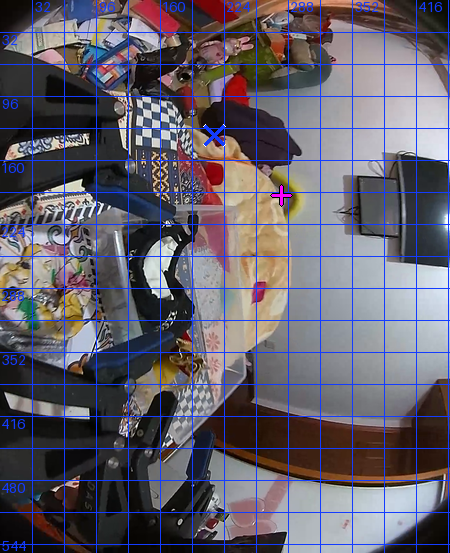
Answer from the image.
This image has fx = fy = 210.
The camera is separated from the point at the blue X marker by 2.1 ft.
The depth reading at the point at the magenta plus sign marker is 4.7 ft.
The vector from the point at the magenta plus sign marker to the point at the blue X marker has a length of 3.0 ft.
